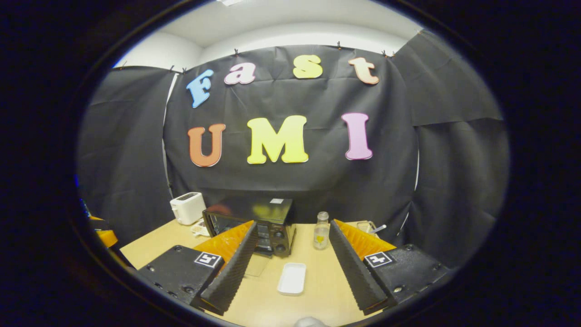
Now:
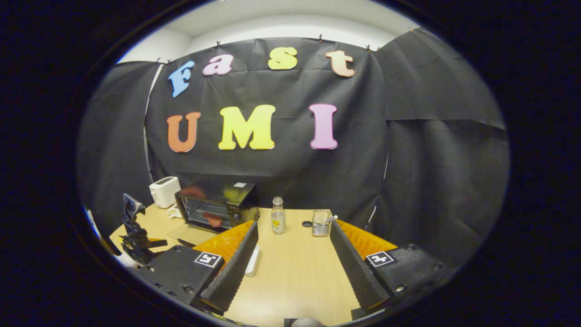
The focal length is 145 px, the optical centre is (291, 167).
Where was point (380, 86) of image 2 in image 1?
[402, 93]
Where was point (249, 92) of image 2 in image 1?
[276, 102]
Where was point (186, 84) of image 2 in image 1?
[206, 94]
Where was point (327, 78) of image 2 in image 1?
[354, 86]
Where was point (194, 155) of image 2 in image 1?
[221, 170]
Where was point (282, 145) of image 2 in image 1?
[316, 157]
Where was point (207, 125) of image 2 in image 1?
[234, 137]
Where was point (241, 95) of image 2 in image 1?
[268, 105]
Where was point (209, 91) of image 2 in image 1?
[233, 101]
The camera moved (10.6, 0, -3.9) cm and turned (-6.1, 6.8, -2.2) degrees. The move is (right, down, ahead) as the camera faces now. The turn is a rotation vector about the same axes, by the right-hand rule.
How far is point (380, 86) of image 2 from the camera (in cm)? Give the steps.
Same point in image 1: (402, 93)
Lens distortion: too large to triangulate
Depth ≈ 72.5 cm
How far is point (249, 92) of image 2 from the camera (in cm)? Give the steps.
Same point in image 1: (276, 102)
Lens distortion: too large to triangulate
Depth ≈ 77.7 cm
